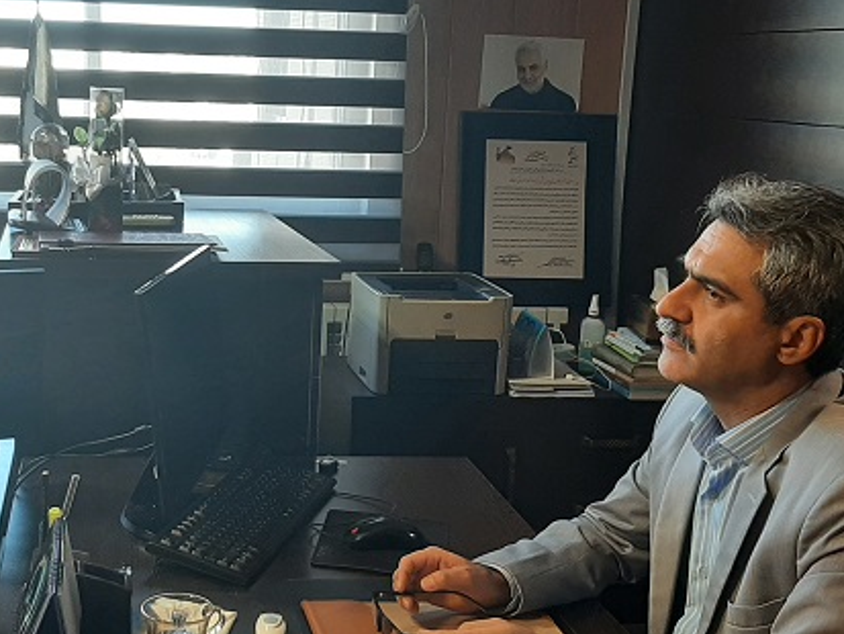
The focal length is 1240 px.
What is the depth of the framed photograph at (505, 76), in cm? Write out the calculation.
Edges: (480, 72), (582, 72)
True size ≈ 29.4 cm
Size in pixels = 582 − 480 = 102 px
Depth = focal length × true size ÷ size in pixels = 1240 × 29.4 ÷ 102 = 357.4 cm
